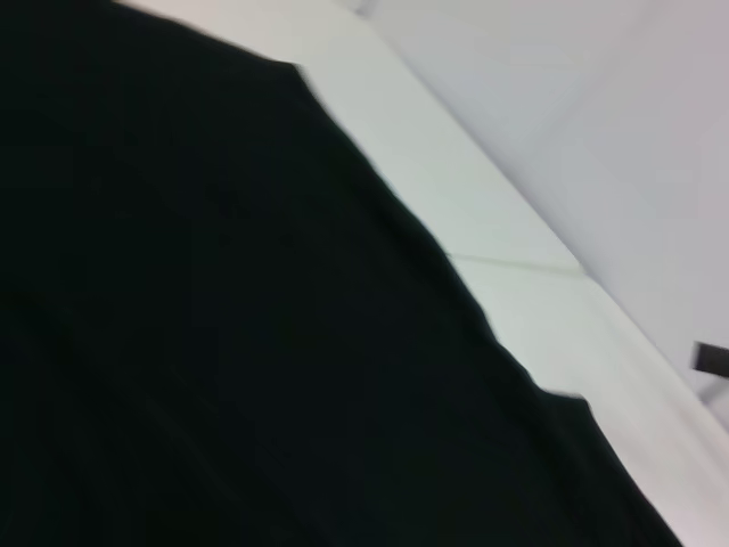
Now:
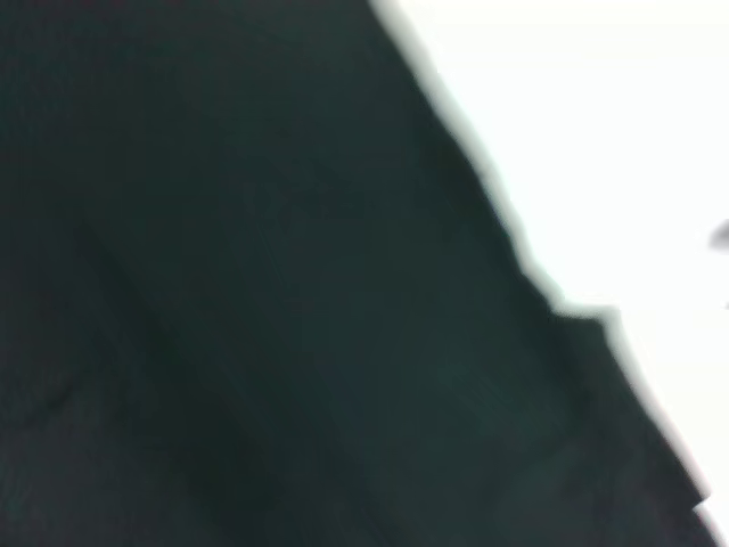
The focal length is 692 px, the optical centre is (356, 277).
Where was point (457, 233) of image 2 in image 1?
[430, 303]
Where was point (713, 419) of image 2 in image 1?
[698, 508]
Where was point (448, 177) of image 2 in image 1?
[420, 249]
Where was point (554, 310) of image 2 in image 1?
[530, 387]
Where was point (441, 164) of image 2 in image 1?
[413, 236]
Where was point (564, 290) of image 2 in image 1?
[540, 367]
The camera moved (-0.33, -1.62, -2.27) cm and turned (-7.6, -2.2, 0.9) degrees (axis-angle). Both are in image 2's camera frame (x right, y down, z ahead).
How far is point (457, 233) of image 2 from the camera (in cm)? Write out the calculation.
Match in image 1: (430, 303)
Lens distortion: small
Corrected for the turn = (430, 303) rotated by (7.6, 2.2, -0.9) degrees = (457, 210)
Parallax in y = 210 - 233 = -23 px
Pixels from centre = 210 - 277 = -67 px
Depth = (focal length * move down - pixels from centre * move ahead) / parallax = (692 * (-1.62) - (-67) * (-2.27)) / (-23) = (-1121.04 - 152.09) / (-23) = -1273.13 / (-23) = 55.4 cm
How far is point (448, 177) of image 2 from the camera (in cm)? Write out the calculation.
Match in image 1: (420, 249)
Lens distortion: small
Corrected for the turn = (420, 249) rotated by (7.6, 2.2, -0.9) degrees = (447, 154)
Parallax in y = 154 - 177 = -23 px
Pixels from centre = 154 - 277 = -123 px
Depth = (focal length * move down - pixels from centre * move ahead) / parallax = (692 * (-1.62) - (-123) * (-2.27)) / (-23) = (-1121.04 - 279.21) / (-23) = -1400.25 / (-23) = 60.9 cm
